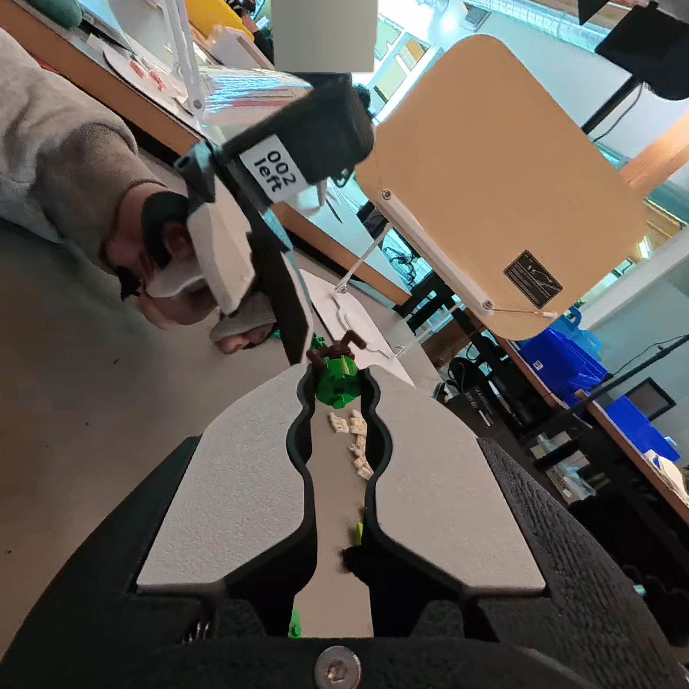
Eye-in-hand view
Input: How far away does point 588,575 sit from the point where this was shot in cm? A rough figure will do. Tell me briefly.
Output: Around 6 centimeters.
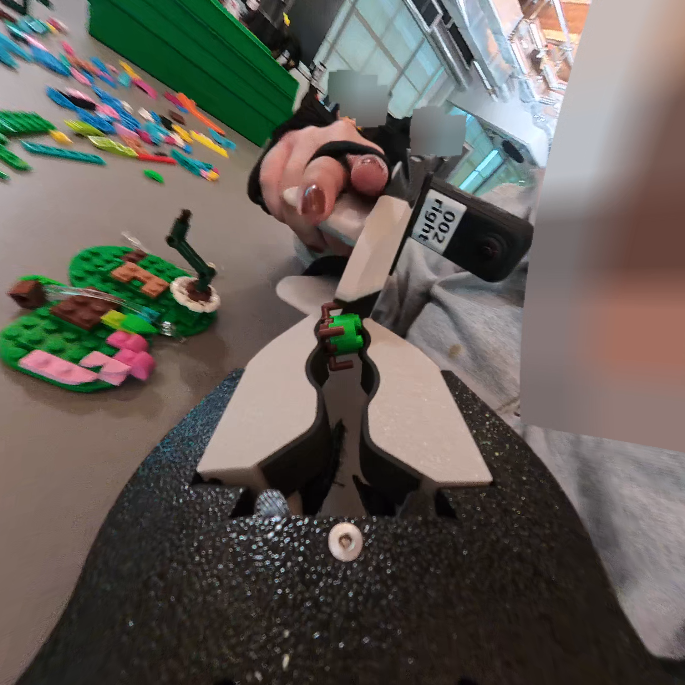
Input: How far away does point 512,34 sit from the point where this was shot in cm? A rough figure will do. Tell me briefly.
Output: Around 380 centimeters.
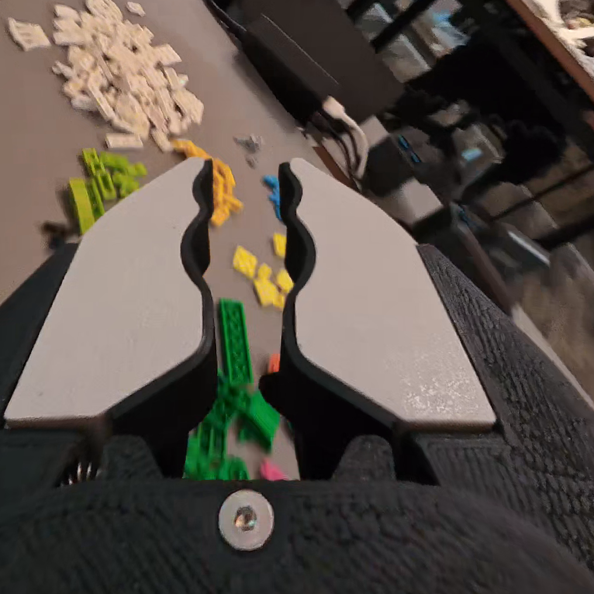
Input: How far away does point 580,155 sit from the point where this was shot in cm? A rough figure will do. Tell me briefly.
Output: Around 297 centimeters.
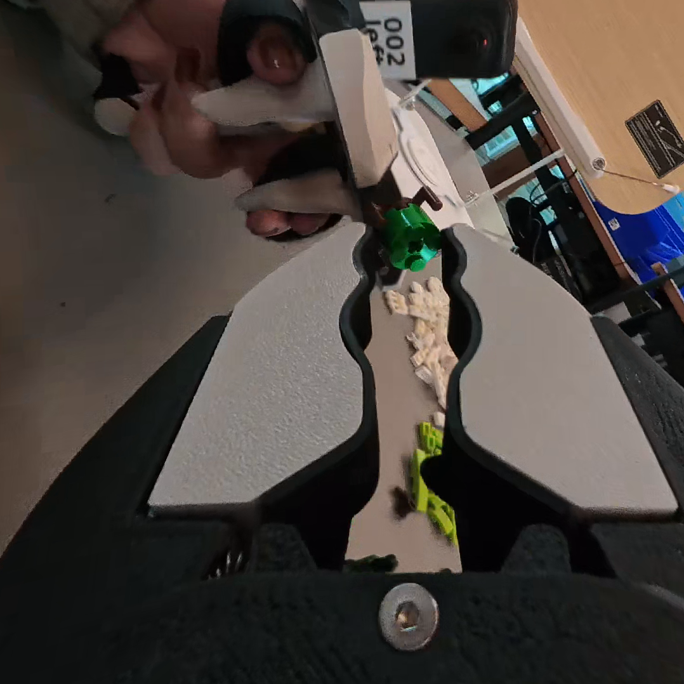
Input: How far away does point 94,590 sit from the point where this was shot in cm? A rough figure will do. Tell me briefly.
Output: Around 7 centimeters.
